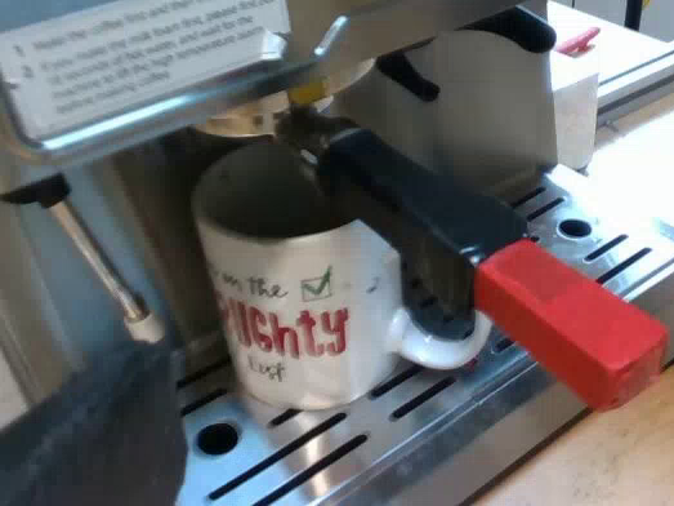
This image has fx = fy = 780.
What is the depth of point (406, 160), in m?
0.234
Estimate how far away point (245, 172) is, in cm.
33.5
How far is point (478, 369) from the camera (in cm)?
35.5
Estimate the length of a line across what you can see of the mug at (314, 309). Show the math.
Real span: about 11.3 cm
Edges: (192, 205), (390, 374)
Apparent span = sqrt((390 - 192)^2 + (374 - 205)^2) = 260 px
